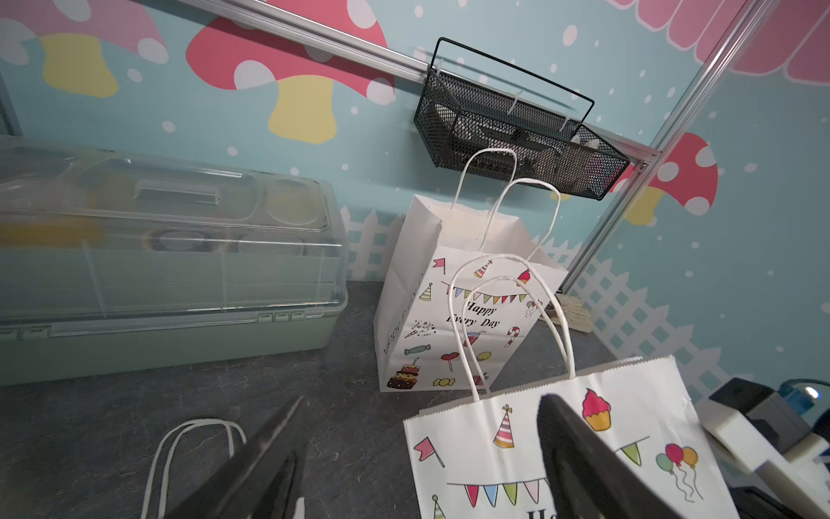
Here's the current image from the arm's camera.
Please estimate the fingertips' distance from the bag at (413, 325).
31.1cm
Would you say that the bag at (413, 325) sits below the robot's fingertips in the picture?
no
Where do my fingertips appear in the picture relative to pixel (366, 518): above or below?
above
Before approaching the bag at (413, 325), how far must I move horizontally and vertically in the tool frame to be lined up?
left 0.8cm, down 17.9cm
